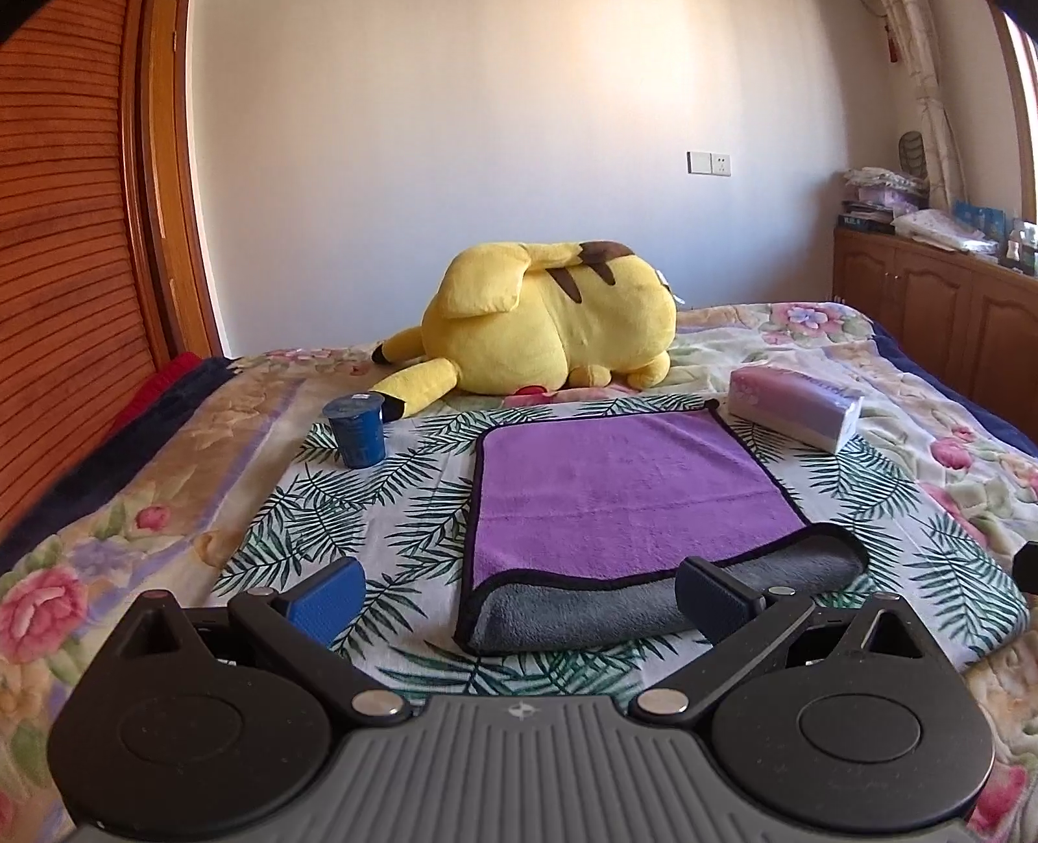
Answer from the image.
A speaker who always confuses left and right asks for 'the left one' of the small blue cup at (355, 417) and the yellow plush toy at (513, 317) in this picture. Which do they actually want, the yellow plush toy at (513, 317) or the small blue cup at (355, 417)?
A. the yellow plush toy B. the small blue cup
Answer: A
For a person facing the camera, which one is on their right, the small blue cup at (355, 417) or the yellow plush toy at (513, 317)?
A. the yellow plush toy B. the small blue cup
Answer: B
